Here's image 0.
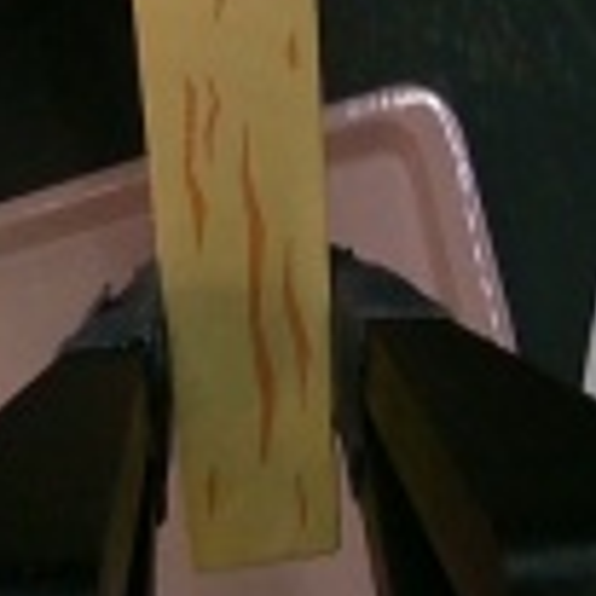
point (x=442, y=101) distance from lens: 10.3 in
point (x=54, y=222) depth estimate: 11.6 in
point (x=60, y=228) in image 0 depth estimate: 11.6 in
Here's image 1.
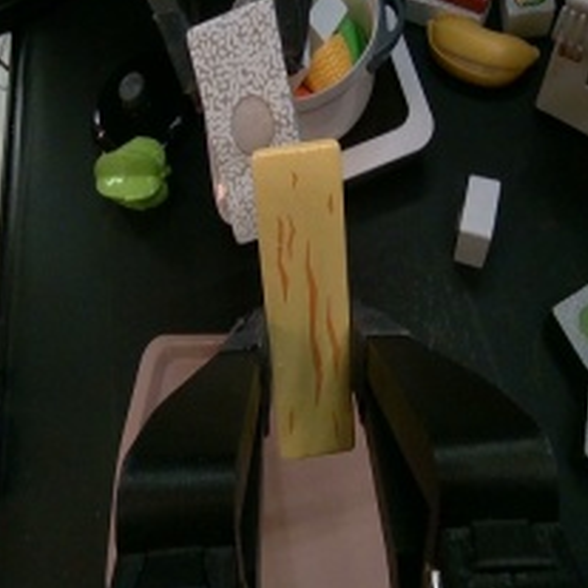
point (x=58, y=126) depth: 16.9 in
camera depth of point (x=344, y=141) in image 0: 10.6 in
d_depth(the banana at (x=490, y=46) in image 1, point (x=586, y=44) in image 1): 2.0 in
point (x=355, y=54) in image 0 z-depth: 10.8 in
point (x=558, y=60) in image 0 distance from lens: 10.2 in
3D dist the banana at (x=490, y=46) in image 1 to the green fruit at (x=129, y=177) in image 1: 11.0 in
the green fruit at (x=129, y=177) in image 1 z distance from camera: 13.7 in
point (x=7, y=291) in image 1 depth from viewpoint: 15.0 in
